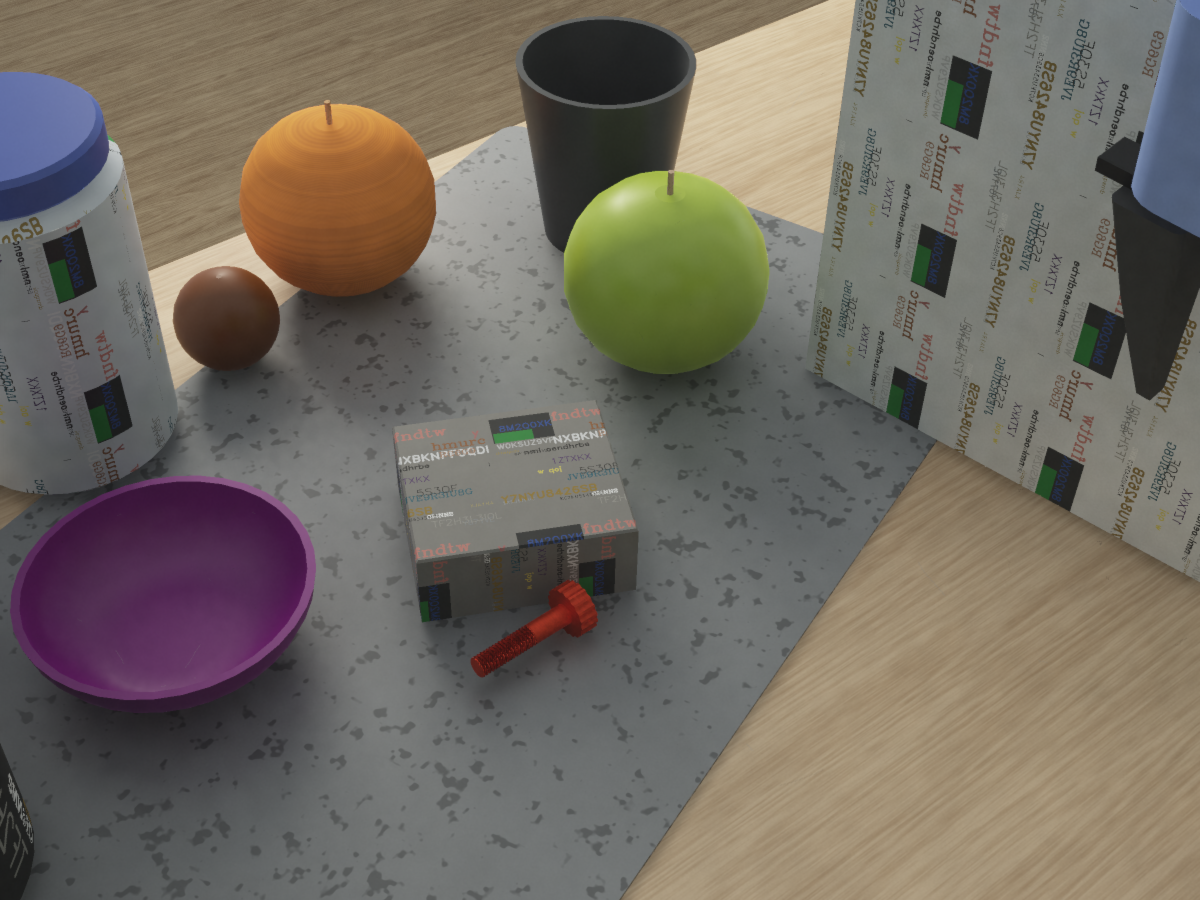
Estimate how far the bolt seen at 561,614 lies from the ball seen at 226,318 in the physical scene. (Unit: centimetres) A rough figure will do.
19 cm
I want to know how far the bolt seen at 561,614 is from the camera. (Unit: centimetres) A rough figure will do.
55 cm
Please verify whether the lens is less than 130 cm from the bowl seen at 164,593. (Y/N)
Y
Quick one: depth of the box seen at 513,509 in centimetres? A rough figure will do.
56 cm
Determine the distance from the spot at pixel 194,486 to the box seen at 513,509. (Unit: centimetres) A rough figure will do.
12 cm
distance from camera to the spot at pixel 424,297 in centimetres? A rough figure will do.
70 cm
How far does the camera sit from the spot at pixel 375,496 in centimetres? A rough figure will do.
61 cm
